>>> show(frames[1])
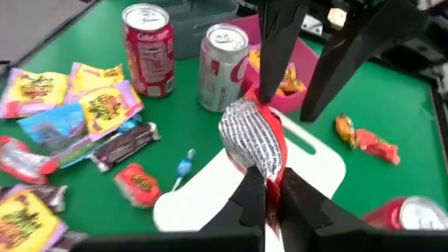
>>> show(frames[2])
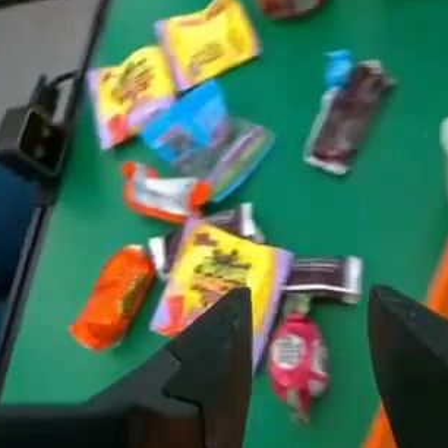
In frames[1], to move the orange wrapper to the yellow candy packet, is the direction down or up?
up
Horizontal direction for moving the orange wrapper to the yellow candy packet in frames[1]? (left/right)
left
